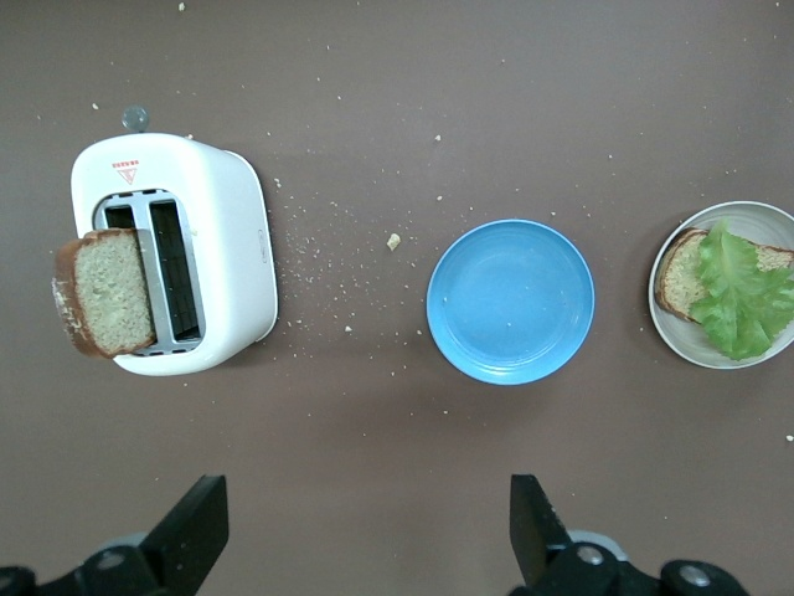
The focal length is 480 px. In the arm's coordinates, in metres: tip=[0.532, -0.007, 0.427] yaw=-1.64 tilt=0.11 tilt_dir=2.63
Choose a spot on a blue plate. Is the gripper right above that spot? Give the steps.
Blue plate: at (511, 297)
Where the gripper would land: (408, 289)
Offset right in the picture ≈ 0.124 m
Offset up in the picture ≈ -0.011 m
Picture right, in the arm's axes = (cos(yaw), sin(yaw)) = (cos(-1.64), sin(-1.64)) = (-0.069, -0.998)
Picture up, in the arm's axes = (-sin(yaw), cos(yaw)) = (0.998, -0.069)
Move = offset right × picture right + offset up × picture up = 0.124 × (-0.069, -0.998) + (-0.011) × (0.998, -0.069) = (-0.020, -0.123) m
Goal = tip + move = (0.532, -0.007) + (-0.020, -0.123) = (0.512, -0.130) m
Distance to move = √((-0.020)² + (-0.123)²) = 0.125 m
Lined up (within 0.02 m)? 0.125 ≥ 0.02, so no
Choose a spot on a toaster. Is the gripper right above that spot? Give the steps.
Toaster: at (191, 198)
Where the gripper would land: (408, 289)
Offset right in the picture ≈ -0.183 m
Offset up in the picture ≈ 0.110 m
Picture right, in the arm's axes = (cos(yaw), sin(yaw)) = (cos(-1.64), sin(-1.64)) = (-0.069, -0.998)
Picture up, in the arm's axes = (-sin(yaw), cos(yaw)) = (0.998, -0.069)
Move = offset right × picture right + offset up × picture up = -0.183 × (-0.069, -0.998) + 0.110 × (0.998, -0.069) = (0.122, 0.175) m
Goal = tip + move = (0.532, -0.007) + (0.122, 0.175) = (0.654, 0.168) m
Distance to move = √(0.122² + 0.175²) = 0.213 m
Lined up (within 0.02 m)? 0.213 ≥ 0.02, so no
